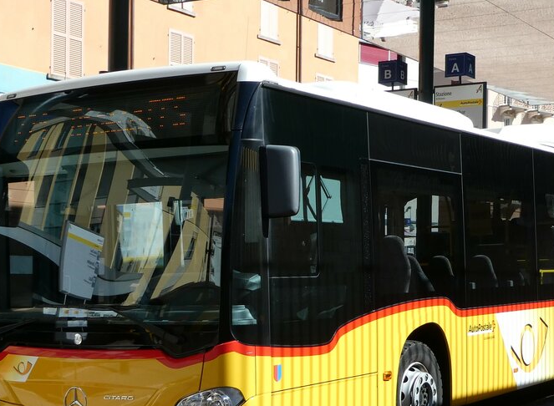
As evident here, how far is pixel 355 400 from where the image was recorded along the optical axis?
24.8 feet

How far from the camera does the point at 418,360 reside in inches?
332

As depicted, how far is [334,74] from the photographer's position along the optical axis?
29881mm

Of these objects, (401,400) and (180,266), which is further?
(401,400)

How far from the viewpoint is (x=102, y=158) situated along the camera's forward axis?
23.4 ft

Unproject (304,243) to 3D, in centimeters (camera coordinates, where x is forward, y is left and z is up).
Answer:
(718, -18, -26)

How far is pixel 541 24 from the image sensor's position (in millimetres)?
23004

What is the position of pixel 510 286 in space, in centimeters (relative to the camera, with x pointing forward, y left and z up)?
(1002, -213, -77)

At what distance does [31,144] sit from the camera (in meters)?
7.49

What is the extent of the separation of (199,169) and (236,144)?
0.92ft

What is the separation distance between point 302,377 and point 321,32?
2103 centimetres

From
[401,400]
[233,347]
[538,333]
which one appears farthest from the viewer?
[538,333]

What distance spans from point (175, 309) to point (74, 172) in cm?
118

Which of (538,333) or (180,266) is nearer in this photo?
(180,266)

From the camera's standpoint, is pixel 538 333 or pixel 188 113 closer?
pixel 188 113

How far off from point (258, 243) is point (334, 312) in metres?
0.93

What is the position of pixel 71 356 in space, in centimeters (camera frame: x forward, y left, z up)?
(695, 127, -95)

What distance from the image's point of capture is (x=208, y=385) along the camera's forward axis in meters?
6.55

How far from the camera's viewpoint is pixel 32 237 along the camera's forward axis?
288 inches

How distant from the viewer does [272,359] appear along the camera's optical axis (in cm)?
680

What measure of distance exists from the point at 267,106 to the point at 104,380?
197 centimetres

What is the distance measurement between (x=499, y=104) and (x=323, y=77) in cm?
3078

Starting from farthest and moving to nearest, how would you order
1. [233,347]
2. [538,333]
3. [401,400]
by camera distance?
1. [538,333]
2. [401,400]
3. [233,347]
